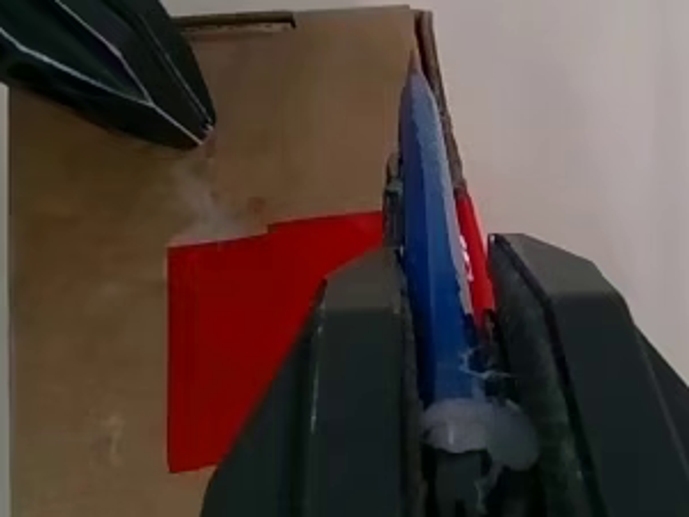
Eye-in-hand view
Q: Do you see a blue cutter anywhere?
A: Yep
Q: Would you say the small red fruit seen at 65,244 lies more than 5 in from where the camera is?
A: Can't see any small red fruit
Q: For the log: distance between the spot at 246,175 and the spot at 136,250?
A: 1.0 in
